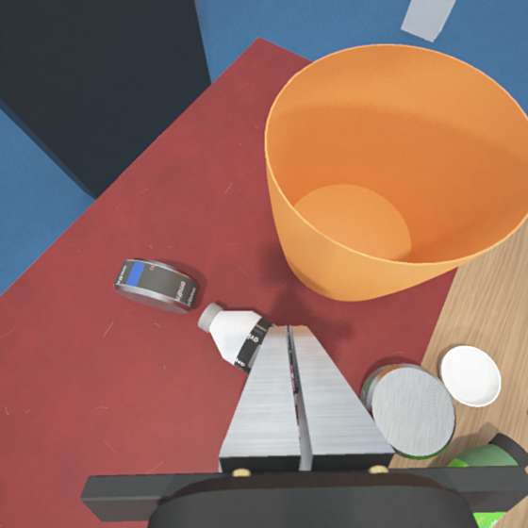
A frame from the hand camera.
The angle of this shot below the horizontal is 70°.
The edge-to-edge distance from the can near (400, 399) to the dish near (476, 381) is 0.3 inches.
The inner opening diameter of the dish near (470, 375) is 2.3 inches.
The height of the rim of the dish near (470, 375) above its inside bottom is 0.4 inches.
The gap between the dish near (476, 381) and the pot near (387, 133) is 3.3 inches.
